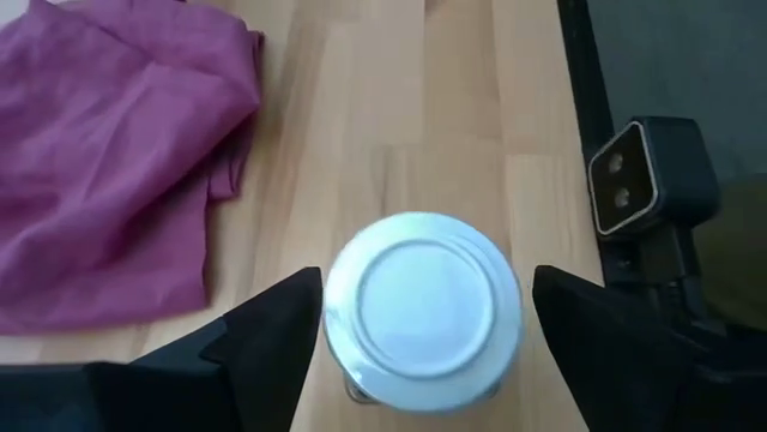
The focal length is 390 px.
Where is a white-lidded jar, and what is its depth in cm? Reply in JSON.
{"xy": [424, 304], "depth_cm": 8.7}
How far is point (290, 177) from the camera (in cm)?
22.2
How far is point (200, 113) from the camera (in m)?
0.196
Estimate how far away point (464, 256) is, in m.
0.091
